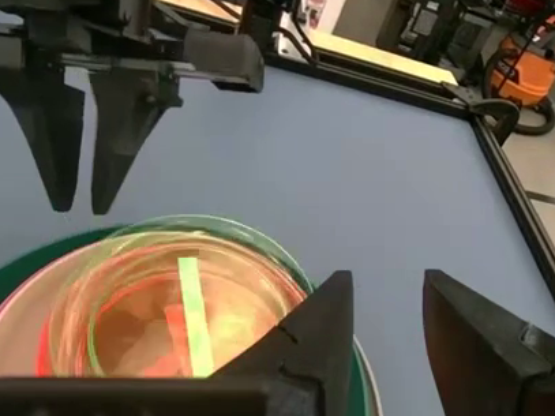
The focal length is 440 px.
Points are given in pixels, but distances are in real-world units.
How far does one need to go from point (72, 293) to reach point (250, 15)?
456 millimetres

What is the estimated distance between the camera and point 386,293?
1.282 ft

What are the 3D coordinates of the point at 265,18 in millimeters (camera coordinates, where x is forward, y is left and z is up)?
(606, 15, 257)

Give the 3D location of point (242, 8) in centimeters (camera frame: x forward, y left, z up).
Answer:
(62.1, 4.7, 27.4)

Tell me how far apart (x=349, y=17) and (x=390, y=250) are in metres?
2.66

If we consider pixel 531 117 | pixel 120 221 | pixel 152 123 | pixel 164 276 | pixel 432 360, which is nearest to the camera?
pixel 432 360

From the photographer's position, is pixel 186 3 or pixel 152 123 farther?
pixel 186 3

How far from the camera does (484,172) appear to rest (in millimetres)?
578

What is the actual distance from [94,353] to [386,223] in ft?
0.97

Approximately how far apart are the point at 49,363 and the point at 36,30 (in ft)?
0.55

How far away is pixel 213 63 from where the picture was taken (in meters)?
0.22

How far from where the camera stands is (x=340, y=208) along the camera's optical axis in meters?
0.45

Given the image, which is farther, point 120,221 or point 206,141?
point 206,141

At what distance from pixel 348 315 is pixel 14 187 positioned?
367 mm

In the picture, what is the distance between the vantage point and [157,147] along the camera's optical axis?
1.478 feet

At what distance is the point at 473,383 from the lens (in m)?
0.07

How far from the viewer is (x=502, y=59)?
248.6cm

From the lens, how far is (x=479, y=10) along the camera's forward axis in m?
2.36

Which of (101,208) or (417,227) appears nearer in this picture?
(101,208)

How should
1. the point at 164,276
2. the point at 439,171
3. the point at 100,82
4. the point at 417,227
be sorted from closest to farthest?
the point at 100,82, the point at 164,276, the point at 417,227, the point at 439,171

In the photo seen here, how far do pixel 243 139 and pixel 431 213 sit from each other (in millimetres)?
227

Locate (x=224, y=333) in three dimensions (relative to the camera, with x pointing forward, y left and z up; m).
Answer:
(0.297, 0.034, -0.082)

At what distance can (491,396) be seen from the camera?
0.06 m
